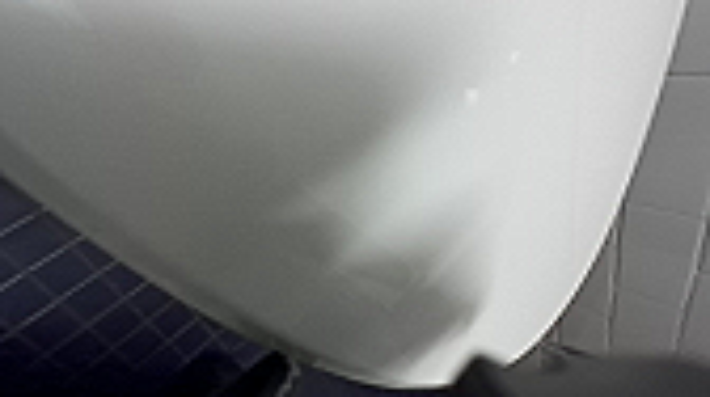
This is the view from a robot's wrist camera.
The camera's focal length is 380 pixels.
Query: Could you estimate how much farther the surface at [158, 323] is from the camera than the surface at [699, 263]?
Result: 4.7 in
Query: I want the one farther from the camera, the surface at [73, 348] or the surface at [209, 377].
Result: The surface at [209, 377]
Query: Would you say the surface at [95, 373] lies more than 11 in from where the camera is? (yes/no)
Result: Yes
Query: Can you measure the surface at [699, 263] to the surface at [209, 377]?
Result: 26.1 in
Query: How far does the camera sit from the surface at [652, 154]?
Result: 15.7 in
